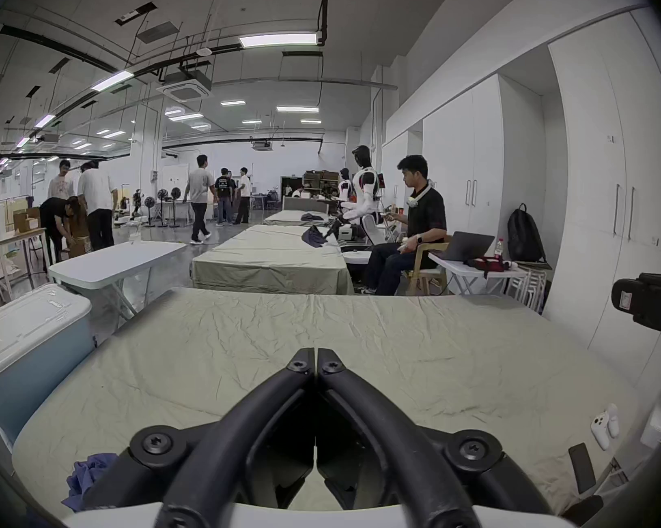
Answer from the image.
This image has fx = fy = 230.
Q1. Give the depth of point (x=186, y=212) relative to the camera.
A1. 5866 mm

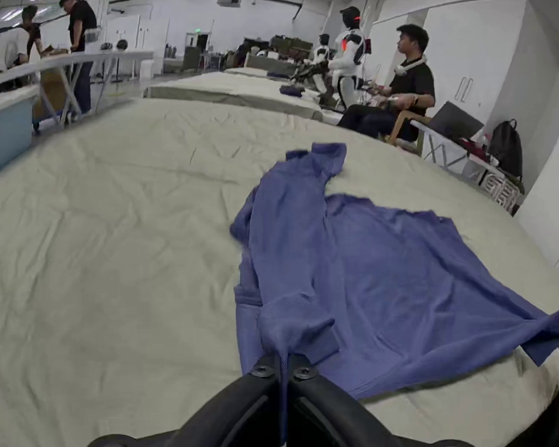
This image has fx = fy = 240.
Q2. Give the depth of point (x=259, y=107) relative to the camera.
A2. 1400 mm

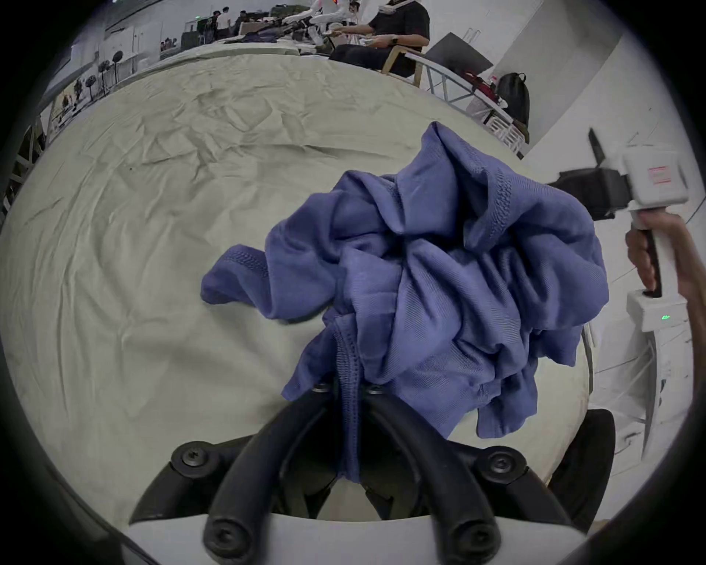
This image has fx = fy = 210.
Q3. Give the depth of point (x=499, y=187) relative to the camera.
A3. 73 mm

